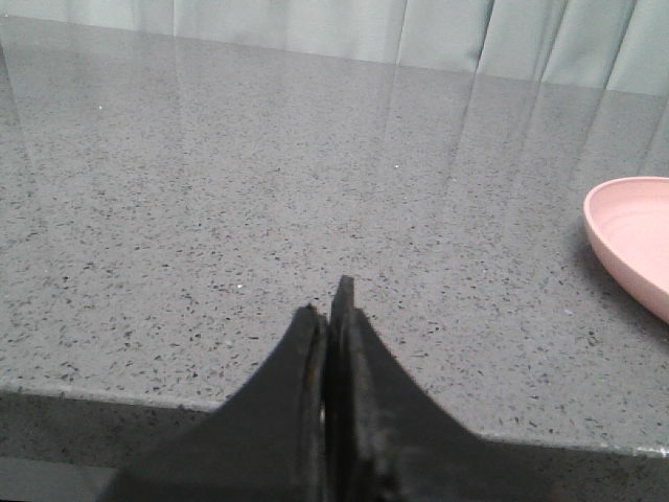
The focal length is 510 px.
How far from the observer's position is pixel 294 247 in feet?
0.89

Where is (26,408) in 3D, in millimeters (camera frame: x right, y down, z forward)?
(-105, 61, 175)

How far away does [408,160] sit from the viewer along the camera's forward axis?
0.40 metres

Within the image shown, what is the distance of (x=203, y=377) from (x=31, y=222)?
145 millimetres

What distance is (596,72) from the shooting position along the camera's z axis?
743 millimetres

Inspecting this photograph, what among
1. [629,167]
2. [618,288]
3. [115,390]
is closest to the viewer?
[115,390]

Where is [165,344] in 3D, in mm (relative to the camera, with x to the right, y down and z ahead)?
(-66, 45, 199)

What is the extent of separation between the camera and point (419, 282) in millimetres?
254

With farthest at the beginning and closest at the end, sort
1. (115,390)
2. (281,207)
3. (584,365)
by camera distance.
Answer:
(281,207), (584,365), (115,390)

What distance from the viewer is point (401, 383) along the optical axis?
84 mm

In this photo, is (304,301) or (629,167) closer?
(304,301)

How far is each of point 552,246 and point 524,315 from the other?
0.255 feet

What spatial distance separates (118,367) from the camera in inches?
7.34

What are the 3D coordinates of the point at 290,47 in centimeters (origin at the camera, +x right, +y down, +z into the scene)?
(-6.4, -25.6, 73.2)

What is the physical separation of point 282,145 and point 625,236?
0.24 metres

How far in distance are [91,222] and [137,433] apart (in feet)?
0.43

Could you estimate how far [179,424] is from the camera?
0.18m

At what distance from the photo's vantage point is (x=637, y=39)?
28.07 inches

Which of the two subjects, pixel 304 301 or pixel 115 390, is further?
pixel 304 301

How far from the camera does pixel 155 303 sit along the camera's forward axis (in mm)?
219

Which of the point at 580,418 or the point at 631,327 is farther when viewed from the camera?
the point at 631,327

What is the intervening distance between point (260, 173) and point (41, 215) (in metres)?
0.13

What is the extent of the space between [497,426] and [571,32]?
68.4 cm
